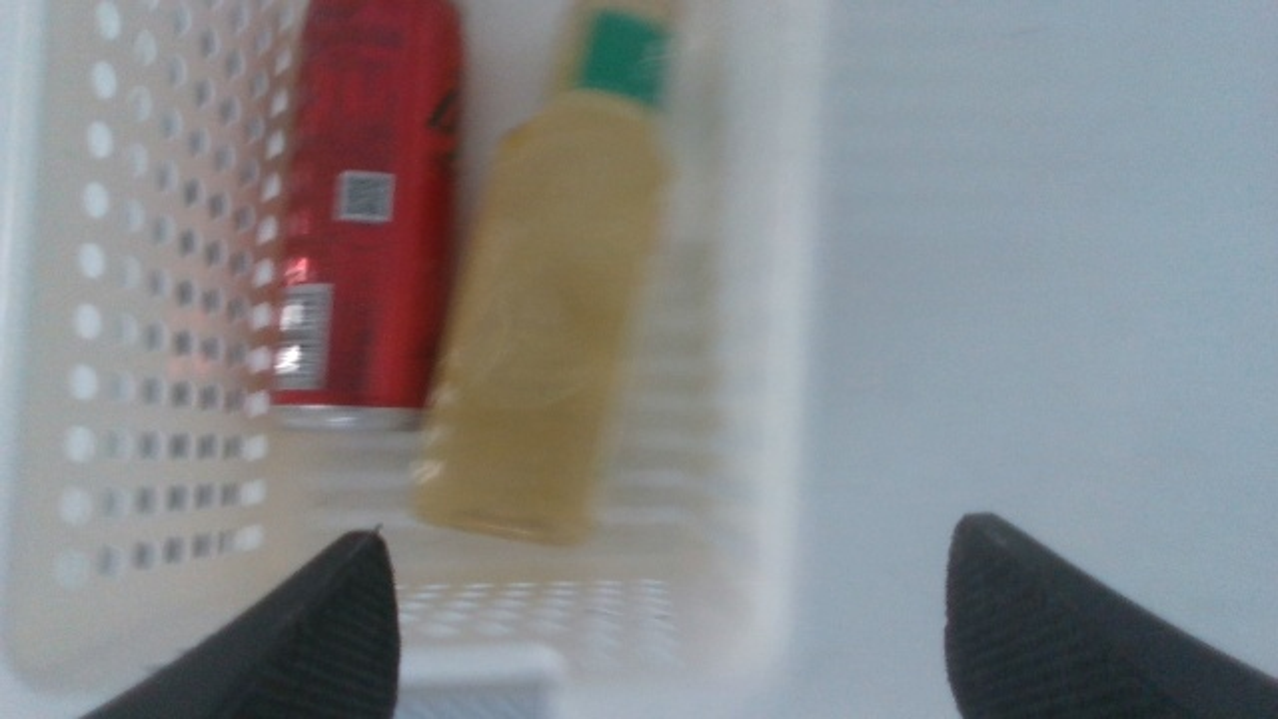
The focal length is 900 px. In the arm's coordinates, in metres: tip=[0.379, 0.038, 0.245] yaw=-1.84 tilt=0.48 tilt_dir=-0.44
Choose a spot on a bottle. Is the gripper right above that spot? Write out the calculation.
Bottle: pixel (522, 410)
Where the gripper would land: (606, 510)
Offset right in the picture: about -0.027 m
Offset up in the picture: about 0.034 m
Picture right, in the arm's axes = (cos(yaw), sin(yaw)) = (cos(-1.84), sin(-1.84)) = (-0.266, -0.964)
Picture up, in the arm's axes = (-sin(yaw), cos(yaw)) = (0.964, -0.266)
Move = offset right * picture right + offset up * picture up = -0.027 * (-0.266, -0.964) + 0.034 * (0.964, -0.266) = (0.040, 0.017) m
Target = tip + move = (0.379, 0.038) + (0.040, 0.017) = (0.419, 0.055) m
Length of the move = sqrt(0.040^2 + 0.017^2) = 0.043 m
Lined up (within 0.02 m)? 0.043 >= 0.02, so no
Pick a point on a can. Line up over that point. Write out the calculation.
Can: pixel (362, 306)
Where the gripper would land: (606, 510)
Offset right in the picture: about -0.075 m
Offset up in the picture: about 0.068 m
Picture right, in the arm's axes = (cos(yaw), sin(yaw)) = (cos(-1.84), sin(-1.84)) = (-0.266, -0.964)
Picture up, in the arm's axes = (-sin(yaw), cos(yaw)) = (0.964, -0.266)
Move = offset right * picture right + offset up * picture up = -0.075 * (-0.266, -0.964) + 0.068 * (0.964, -0.266) = (0.086, 0.054) m
Target = tip + move = (0.379, 0.038) + (0.086, 0.054) = (0.465, 0.092) m
Length of the move = sqrt(0.086^2 + 0.054^2) = 0.102 m
Lined up already (within 0.02 m)? 0.102 >= 0.02, so no
